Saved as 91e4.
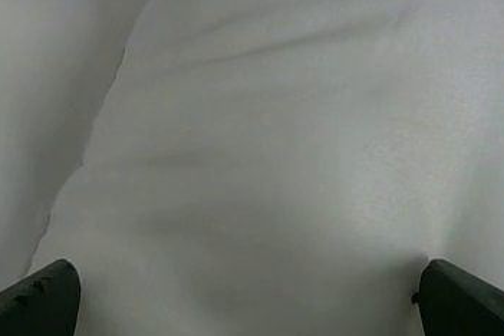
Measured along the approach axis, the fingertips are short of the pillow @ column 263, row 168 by 0.022 metres.
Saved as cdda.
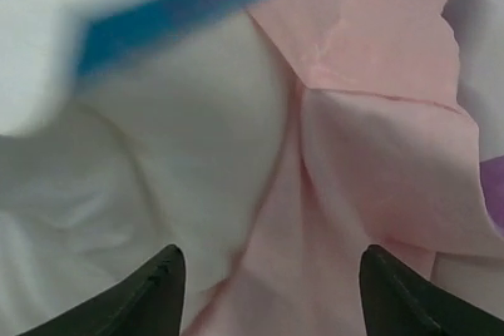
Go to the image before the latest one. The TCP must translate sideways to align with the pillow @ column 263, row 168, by 0.004 metres right.
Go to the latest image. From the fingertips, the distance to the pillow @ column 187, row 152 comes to 0.061 metres.
